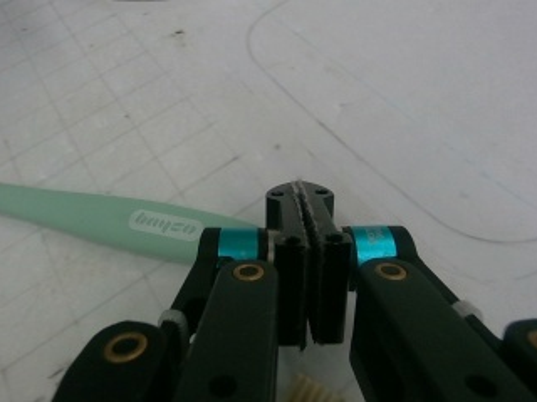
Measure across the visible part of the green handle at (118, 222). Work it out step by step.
Physical size ≈ 1.6 cm
Opposite edges: (114, 244), (123, 198)
Size in the image = √((123 - 114)² + (244 - 198)²) = 47 px
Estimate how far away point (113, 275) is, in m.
0.114
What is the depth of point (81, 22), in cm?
18.6
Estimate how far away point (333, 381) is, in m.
0.091
